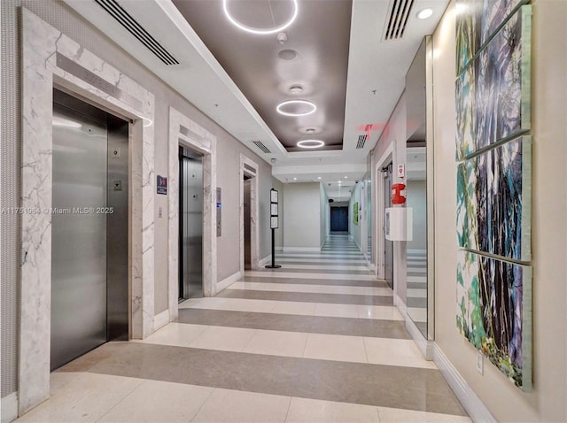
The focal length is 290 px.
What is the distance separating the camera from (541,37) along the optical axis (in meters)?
1.43

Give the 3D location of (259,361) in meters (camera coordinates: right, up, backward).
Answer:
(-0.25, -1.54, -2.99)

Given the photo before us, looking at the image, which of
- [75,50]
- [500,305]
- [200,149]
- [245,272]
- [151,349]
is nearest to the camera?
[500,305]

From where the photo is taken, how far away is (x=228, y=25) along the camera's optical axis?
129 inches

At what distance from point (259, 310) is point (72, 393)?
2.64 metres

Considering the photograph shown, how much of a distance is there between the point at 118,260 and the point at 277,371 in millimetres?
2313

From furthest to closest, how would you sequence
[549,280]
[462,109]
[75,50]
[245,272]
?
[245,272]
[75,50]
[462,109]
[549,280]

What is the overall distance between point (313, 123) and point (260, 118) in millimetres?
1542

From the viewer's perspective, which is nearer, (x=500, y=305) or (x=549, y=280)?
(x=549, y=280)

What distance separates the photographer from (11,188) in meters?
2.16

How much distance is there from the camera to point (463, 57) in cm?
220

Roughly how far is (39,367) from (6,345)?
1.09 ft

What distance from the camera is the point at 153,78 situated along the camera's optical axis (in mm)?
3836

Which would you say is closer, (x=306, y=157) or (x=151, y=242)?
(x=151, y=242)

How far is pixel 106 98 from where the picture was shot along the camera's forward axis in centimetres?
303

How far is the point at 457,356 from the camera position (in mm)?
2428

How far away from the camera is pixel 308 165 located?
10219 mm

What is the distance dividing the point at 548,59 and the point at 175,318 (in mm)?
4660

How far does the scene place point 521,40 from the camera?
1.50 m

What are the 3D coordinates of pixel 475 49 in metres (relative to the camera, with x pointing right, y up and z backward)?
(1.32, 1.11, -2.01)

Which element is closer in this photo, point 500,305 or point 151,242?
point 500,305

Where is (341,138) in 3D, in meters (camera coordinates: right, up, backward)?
(1.68, 2.12, -8.47)

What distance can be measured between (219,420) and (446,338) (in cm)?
207
